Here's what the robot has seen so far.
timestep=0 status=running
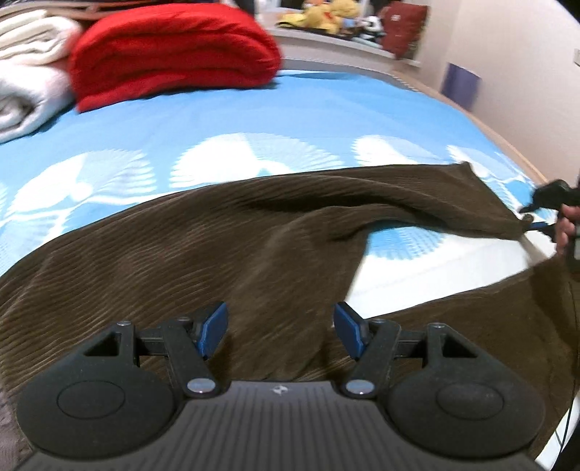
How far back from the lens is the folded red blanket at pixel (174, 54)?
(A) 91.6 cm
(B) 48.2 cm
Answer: B
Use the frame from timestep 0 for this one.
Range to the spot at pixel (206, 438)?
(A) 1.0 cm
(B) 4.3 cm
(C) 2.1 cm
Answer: B
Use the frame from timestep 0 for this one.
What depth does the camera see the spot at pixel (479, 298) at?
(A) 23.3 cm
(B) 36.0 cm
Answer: A
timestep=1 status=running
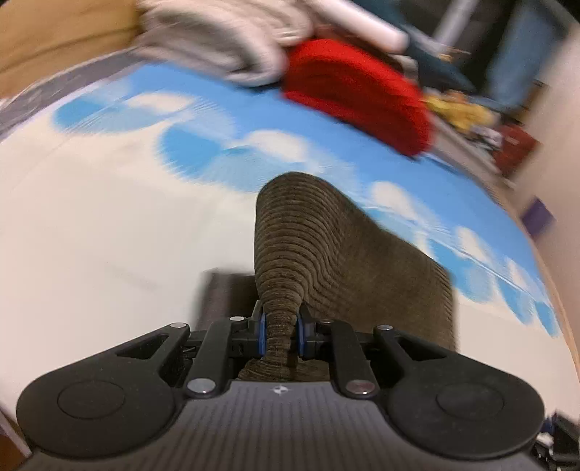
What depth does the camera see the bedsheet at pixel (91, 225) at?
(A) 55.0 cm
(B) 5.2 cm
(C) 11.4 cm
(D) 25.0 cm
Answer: D
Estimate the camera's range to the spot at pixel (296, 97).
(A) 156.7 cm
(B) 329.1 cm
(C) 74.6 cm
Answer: C
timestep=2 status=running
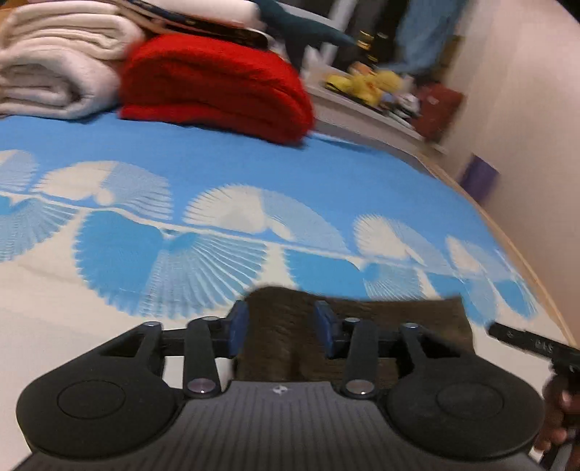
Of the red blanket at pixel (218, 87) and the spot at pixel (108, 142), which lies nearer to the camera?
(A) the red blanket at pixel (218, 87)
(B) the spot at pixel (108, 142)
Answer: B
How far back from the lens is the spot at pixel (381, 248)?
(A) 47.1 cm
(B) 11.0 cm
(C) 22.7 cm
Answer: A
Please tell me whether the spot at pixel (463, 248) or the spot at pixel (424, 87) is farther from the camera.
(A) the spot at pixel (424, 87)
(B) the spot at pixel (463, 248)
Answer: A
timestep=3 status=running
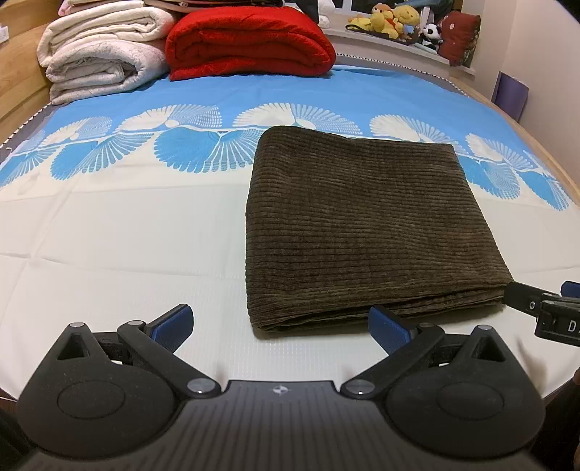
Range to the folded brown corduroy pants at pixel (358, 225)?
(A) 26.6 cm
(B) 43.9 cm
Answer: A
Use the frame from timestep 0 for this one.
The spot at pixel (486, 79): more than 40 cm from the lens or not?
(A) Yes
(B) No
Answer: A
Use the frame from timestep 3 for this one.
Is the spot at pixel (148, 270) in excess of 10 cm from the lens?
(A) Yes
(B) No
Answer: A
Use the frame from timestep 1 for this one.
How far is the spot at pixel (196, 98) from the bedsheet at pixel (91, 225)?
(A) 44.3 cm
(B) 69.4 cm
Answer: A
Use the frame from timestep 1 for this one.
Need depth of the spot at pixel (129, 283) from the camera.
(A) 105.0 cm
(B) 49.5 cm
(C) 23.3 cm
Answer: C
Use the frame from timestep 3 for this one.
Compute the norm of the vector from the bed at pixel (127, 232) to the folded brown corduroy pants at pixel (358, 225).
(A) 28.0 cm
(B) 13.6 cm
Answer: A
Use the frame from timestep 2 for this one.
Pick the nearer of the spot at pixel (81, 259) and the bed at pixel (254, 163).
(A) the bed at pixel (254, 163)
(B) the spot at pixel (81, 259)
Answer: B
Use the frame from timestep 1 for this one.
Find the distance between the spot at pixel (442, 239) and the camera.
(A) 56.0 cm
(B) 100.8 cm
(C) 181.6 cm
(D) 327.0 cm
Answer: A
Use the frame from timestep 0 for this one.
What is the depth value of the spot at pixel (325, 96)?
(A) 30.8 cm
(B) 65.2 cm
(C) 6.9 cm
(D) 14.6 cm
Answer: B
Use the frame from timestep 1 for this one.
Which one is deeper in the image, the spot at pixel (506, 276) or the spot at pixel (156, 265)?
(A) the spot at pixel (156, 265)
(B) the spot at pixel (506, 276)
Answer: B
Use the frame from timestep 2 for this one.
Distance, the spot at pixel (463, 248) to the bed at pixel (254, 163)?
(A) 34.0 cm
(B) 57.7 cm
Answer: B
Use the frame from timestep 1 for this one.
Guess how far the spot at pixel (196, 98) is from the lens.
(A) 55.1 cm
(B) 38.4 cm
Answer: A
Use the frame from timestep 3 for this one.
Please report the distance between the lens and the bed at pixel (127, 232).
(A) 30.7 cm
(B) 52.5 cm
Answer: A
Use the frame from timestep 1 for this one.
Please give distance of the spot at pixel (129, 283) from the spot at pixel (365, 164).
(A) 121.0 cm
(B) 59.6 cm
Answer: B
